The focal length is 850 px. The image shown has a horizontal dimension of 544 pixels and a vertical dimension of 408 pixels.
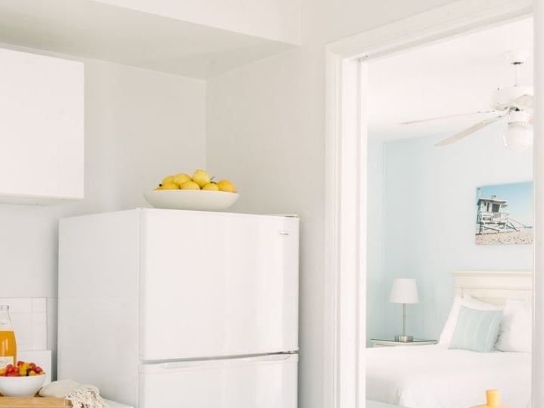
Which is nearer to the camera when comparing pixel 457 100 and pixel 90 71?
pixel 90 71

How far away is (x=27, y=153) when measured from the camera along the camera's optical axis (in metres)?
2.84

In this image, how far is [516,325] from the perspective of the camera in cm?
591

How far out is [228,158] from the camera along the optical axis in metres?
3.61

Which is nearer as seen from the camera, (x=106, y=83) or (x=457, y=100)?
(x=106, y=83)

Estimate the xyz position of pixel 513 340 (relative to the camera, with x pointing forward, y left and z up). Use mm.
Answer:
(5870, -1690, -961)

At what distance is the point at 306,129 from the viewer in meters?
3.23

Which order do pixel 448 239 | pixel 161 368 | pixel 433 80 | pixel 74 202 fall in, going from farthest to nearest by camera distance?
pixel 448 239 → pixel 433 80 → pixel 74 202 → pixel 161 368

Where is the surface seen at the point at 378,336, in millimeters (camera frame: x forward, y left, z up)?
(7638, -976, -1209)

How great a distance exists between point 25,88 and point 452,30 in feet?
4.58

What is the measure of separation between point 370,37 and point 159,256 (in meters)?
1.05

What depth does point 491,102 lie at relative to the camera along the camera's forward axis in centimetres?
529

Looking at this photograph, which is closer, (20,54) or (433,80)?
(20,54)

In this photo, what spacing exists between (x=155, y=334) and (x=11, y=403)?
502 millimetres

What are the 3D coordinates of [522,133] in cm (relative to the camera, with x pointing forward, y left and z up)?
(483, -141, 39)

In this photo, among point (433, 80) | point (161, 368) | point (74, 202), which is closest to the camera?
point (161, 368)

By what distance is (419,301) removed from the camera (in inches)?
290

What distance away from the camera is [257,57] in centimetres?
347

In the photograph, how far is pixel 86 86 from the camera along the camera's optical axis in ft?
11.3

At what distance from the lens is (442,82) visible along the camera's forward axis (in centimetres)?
527

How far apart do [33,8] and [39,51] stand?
52 centimetres

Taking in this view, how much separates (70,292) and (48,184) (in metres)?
0.46

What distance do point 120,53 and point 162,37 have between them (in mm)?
294
